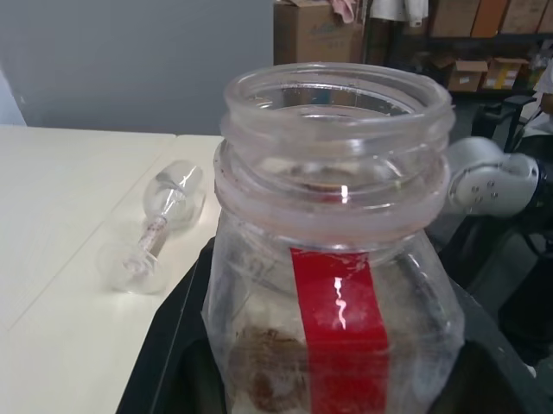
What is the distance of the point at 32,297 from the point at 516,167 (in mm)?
475

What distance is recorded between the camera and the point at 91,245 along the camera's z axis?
38.6 centimetres

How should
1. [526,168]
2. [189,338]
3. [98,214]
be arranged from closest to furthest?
[189,338], [526,168], [98,214]

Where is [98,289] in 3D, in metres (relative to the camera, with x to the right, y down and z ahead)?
(-0.177, 0.081, 0.335)

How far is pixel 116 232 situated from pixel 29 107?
1.758 ft

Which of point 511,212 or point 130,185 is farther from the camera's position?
point 130,185

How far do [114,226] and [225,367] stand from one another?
0.398 metres

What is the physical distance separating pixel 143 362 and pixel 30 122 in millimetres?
893

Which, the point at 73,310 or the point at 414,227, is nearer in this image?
the point at 414,227

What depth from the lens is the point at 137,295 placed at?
0.328 meters

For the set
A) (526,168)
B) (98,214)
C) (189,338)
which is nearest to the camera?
(189,338)

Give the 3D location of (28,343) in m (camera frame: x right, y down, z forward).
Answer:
(-0.212, 0.116, 0.287)

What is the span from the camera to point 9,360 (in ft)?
0.902

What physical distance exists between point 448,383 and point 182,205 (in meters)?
0.375

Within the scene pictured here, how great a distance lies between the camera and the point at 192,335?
62 mm

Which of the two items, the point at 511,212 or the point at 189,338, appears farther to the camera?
the point at 511,212

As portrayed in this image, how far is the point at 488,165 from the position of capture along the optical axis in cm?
31.0

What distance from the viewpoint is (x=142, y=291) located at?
0.331 meters

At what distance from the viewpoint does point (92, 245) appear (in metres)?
0.386

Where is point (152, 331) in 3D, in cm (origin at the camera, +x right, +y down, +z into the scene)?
(-2.3, 2.3, 6.2)

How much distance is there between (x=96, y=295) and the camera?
0.329 m

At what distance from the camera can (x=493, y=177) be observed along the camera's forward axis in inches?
12.18

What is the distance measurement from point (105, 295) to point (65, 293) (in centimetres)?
4.2
